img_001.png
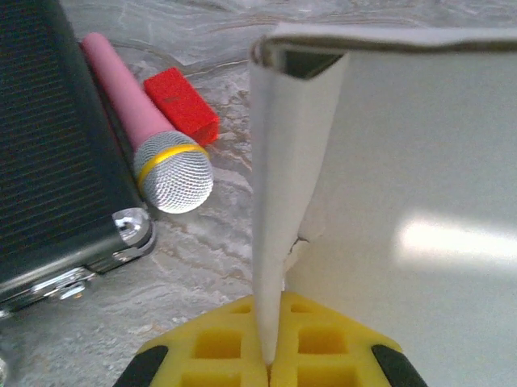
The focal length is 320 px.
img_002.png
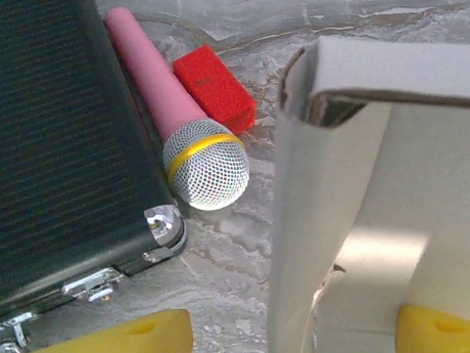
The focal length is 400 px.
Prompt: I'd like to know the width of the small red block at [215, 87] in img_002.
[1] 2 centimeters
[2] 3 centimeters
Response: 2

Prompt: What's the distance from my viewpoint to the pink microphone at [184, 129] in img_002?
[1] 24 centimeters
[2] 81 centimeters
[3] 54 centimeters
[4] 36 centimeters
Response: 1

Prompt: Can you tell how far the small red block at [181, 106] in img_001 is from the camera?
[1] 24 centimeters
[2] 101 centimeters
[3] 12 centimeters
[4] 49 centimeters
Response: 1

